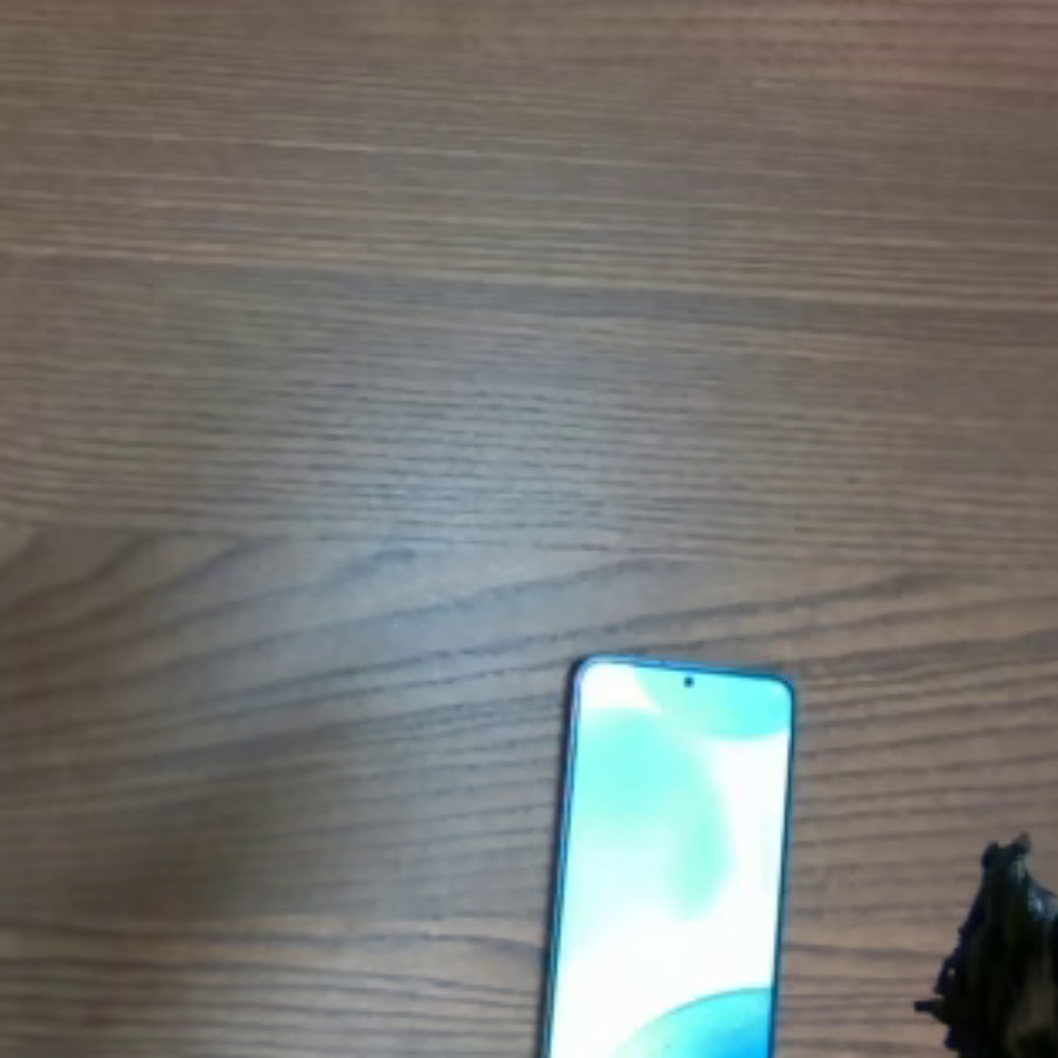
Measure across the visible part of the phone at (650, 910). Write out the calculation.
Physical size ≈ 7.5 cm
Endpoints: (554, 904), (780, 919)
Apparent size = √((780 - 554)² + (919 - 904)²) = 226 px
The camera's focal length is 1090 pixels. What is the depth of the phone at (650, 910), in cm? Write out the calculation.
Depth = focal length × physical size / apparent size = 1090 × 7.5 / 226 = 36.2 cm
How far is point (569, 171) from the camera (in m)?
0.373
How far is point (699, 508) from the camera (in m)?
0.368
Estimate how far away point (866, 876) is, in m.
0.363
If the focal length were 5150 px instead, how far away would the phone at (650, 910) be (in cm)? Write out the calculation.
Depth = focal length × physical size / apparent size = 5150 × 7.5 / 226 = 170.9 cm
